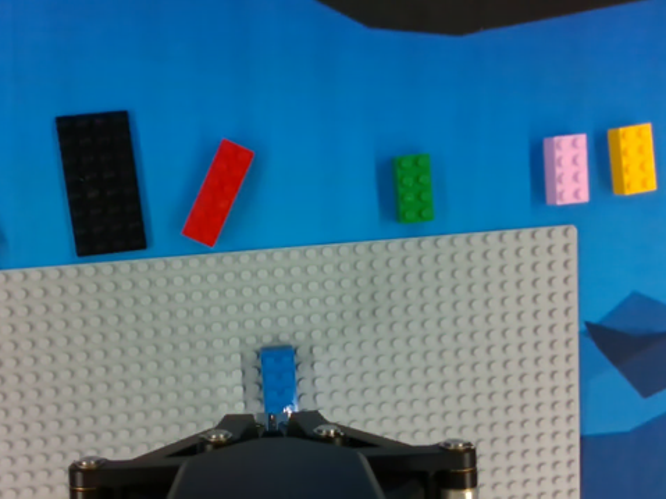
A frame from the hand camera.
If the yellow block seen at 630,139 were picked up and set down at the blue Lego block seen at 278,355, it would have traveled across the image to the left.
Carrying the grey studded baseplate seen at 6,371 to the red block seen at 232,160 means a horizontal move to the right in the frame.
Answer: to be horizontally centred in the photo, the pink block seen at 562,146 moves left.
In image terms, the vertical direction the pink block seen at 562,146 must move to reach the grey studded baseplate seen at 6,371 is down.
